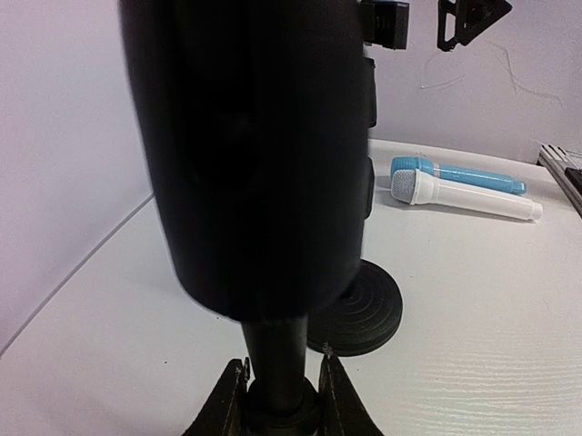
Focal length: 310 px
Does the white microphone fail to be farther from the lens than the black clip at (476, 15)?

no

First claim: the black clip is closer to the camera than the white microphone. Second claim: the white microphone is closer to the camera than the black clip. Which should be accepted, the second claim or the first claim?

the first claim

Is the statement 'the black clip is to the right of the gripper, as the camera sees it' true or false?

true

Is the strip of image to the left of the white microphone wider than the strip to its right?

yes

